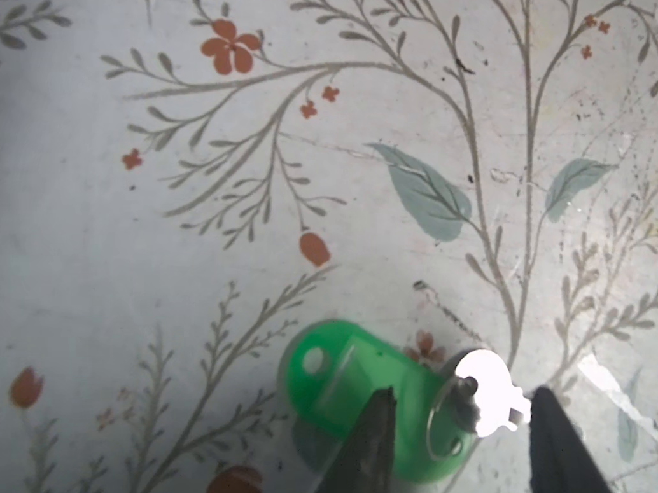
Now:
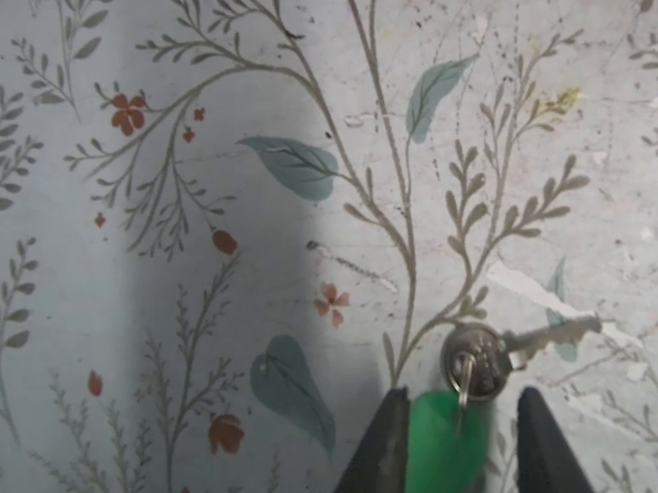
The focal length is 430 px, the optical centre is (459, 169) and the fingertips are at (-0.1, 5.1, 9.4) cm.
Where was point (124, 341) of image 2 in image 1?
[110, 336]
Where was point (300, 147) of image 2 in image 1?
[437, 179]
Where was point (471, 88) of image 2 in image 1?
[606, 191]
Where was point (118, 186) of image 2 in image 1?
[180, 128]
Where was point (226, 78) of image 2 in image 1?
[376, 71]
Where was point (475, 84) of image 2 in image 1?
[610, 190]
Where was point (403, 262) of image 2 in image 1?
[508, 331]
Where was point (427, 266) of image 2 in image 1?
[530, 341]
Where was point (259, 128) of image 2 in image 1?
[397, 140]
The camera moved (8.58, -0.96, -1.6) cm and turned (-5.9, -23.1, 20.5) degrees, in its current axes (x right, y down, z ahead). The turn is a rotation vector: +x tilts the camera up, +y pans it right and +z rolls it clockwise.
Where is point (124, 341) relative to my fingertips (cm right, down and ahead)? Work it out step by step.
Same point in image 1: (110, 336)
Lens distortion: small
Without the rotation = (110, 336) rotated by (5.9, 23.1, -20.5) degrees = (393, 325)
Shift in x = 393 - 124 = 269 px
Pixels from centre = 393 - 459 = -66 px
Depth = (focal length * move right - pixels from centre * move ahead) / shift = (430 * 8.58 - (-66) * (-1.6)) / 269 = (3689.4 - 105.6) / 269 = 3583.8 / 269 = 13.3 cm
Right of the camera ~ -10.4 cm
Down from the camera ~ 5.0 cm
Offset = (right, down, depth) - fingertips = (-10.4, 5.0, 13.3) - (-0.1, 5.1, 9.4) = (-10.3, -0.1, 3.9) cm
Would the fingertips close on that exact spot? no
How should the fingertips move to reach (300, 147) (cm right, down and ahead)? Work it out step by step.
Same point in image 1: (437, 179)
Lens distortion: small
Without the rotation = (437, 179) rotated by (5.9, 23.1, -20.5) degrees = (610, 109)
Shift in x = 610 - 300 = 310 px
Pixels from centre = 610 - 459 = 151 px
Depth = (focal length * move right - pixels from centre * move ahead) / shift = (430 * 8.58 - 151 * (-1.6)) / 310 = (3689.4 - (-241.6)) / 310 = 3931 / 310 = 12.7 cm
Right of the camera = (x - centre x) * depth / focal length = (300 - 459) * 12.7 / 430 = -4.7 cm
Down from the camera = (y - centre y) * depth / focal length = (147 - 169) * 12.7 / 430 = -0.6 cm
Offset = (right, down, depth) - fingertips = (-4.7, -0.6, 12.7) - (-0.1, 5.1, 9.4) = (-4.6, -5.7, 3.3) cm
Would the fingertips close on that exact spot? no
